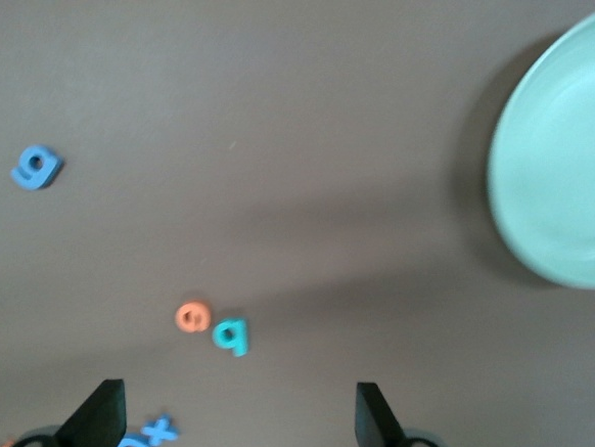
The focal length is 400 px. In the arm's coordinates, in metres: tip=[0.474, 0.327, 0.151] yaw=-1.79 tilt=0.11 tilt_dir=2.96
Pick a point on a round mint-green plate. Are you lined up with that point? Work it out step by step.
Round mint-green plate: pixel (541, 163)
Going straight down, the gripper lands at: (254, 276)
Error right in the picture ~ 0.216 m
Error up in the picture ~ 0.090 m
Picture right, in the arm's axes = (cos(yaw), sin(yaw)) = (cos(-1.79), sin(-1.79)) = (-0.217, -0.976)
Picture up, in the arm's axes = (-sin(yaw), cos(yaw)) = (0.976, -0.217)
Move = error right * picture right + error up * picture up = 0.216 * (-0.217, -0.976) + 0.090 * (0.976, -0.217) = (0.041, -0.230) m
Target = tip + move = (0.474, 0.327) + (0.041, -0.230) = (0.515, 0.097) m
Length of the move = sqrt(0.041**2 + (-0.230)**2) = 0.234 m
Lined up (within 0.02 m)? 0.234 >= 0.02, so no
